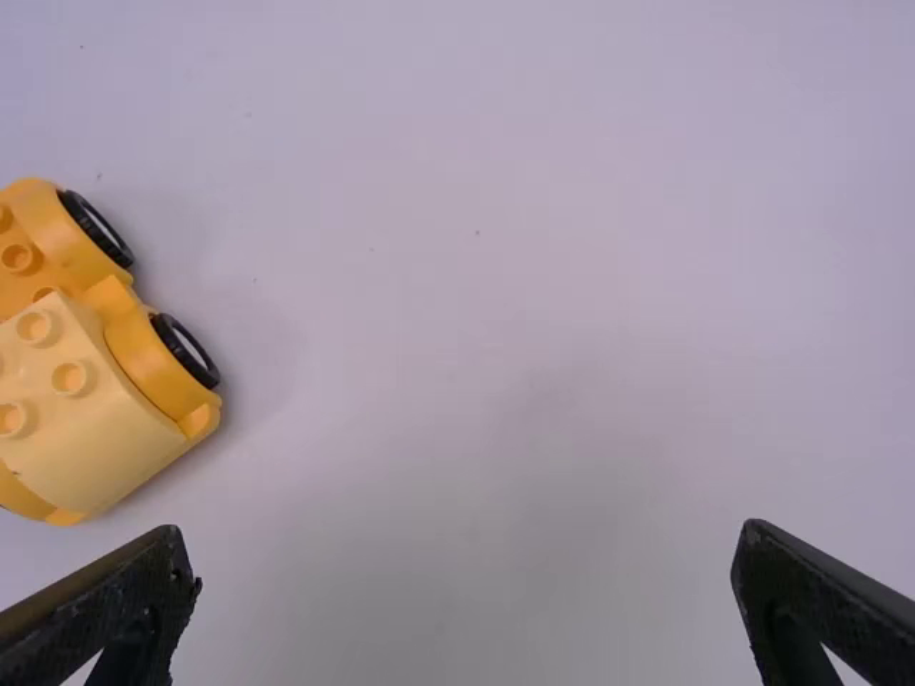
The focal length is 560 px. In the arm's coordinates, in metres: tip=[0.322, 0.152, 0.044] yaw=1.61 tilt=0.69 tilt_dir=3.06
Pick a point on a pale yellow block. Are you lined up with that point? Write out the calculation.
Pale yellow block: at (83, 436)
Going straight down, the gripper lands at: (440, 522)
Offset right in the picture: about -0.091 m
Offset up in the picture: about 0.024 m
Picture right, in the arm's axes = (cos(yaw), sin(yaw)) = (cos(1.61), sin(1.61)) = (-0.039, 0.999)
Picture up, in the arm's axes = (-sin(yaw), cos(yaw)) = (-0.999, -0.039)
Move = offset right * picture right + offset up * picture up = -0.091 * (-0.039, 0.999) + 0.024 * (-0.999, -0.039) = (-0.020, -0.092) m
Target = tip + move = (0.322, 0.152) + (-0.020, -0.092) = (0.302, 0.060) m
Distance to move = sqrt((-0.020)^2 + (-0.092)^2) = 0.094 m
Lined up (within 0.02 m)? 0.094 >= 0.02, so no
